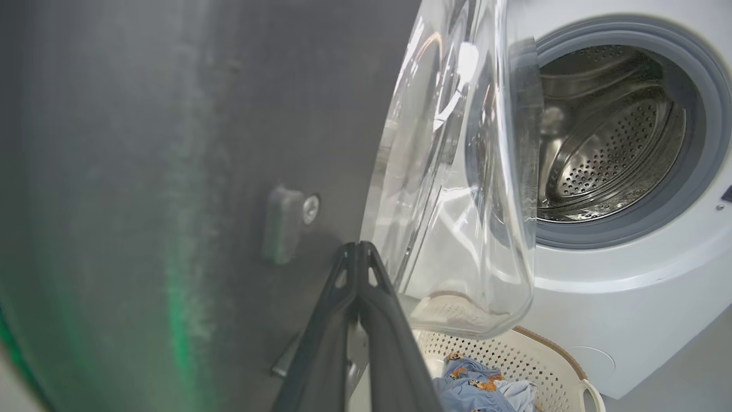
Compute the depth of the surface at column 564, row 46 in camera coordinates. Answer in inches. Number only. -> 13.4
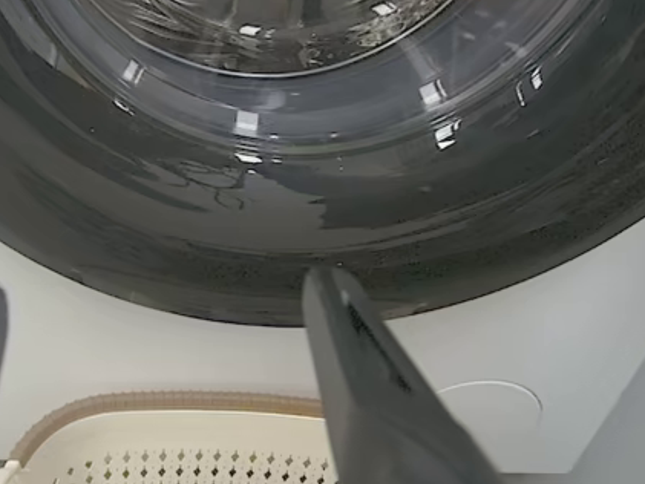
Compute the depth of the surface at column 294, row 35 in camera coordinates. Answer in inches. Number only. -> 15.8
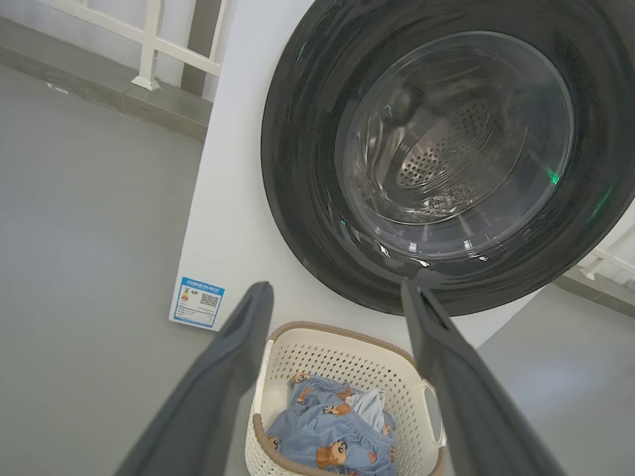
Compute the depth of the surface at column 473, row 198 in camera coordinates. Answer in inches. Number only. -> 18.2
